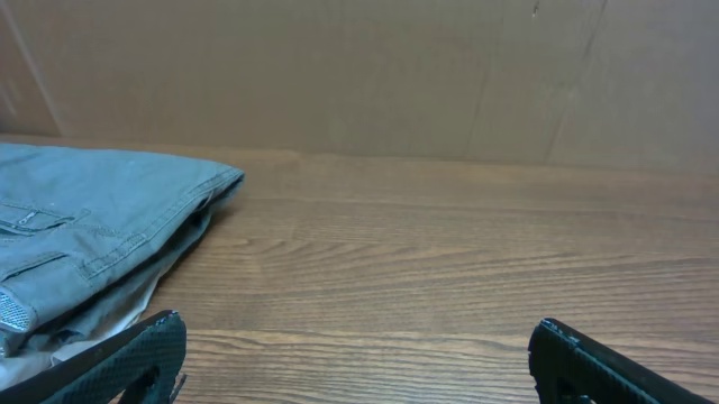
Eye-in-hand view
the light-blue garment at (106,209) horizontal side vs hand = Left
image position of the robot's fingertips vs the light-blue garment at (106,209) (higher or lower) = Lower
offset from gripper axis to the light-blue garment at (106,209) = Left: 0.21 m, down: 0.06 m
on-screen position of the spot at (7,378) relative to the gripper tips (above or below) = Below
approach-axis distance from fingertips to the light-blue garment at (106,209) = 0.19 m
